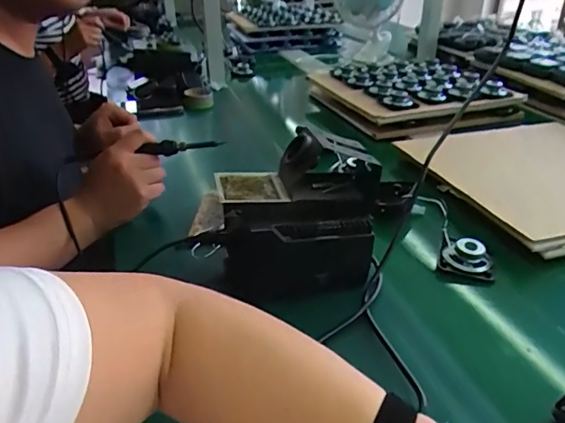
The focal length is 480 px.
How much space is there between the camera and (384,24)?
1.346 m

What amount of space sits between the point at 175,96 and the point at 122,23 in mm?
860

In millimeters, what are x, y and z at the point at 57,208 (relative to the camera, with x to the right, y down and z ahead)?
(-290, -4, 624)

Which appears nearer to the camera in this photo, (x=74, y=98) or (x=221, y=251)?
(x=221, y=251)

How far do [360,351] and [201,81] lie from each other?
906mm

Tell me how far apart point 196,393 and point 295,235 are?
22.3 cm

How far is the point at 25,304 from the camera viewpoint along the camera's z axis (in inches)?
8.17

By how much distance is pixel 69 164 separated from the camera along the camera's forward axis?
0.665m

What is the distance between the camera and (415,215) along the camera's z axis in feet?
2.227

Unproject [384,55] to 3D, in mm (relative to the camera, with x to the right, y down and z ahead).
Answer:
(308, -471, 1456)

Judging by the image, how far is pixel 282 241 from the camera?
477mm

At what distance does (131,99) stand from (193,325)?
1.004 m

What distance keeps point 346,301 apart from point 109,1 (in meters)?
2.529

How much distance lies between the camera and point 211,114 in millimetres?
1127

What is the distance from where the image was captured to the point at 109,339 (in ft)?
0.849

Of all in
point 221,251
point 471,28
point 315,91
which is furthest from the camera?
point 471,28

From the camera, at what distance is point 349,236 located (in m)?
0.494

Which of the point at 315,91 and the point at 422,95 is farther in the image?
the point at 315,91

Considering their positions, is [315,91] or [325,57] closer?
[315,91]

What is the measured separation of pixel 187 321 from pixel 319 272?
0.246 m

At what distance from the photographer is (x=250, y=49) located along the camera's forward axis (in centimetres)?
160.9

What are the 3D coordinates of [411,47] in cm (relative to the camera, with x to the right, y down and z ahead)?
(40.1, -51.0, 150.7)

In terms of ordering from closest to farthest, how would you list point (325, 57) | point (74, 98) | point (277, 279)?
point (277, 279) < point (325, 57) < point (74, 98)
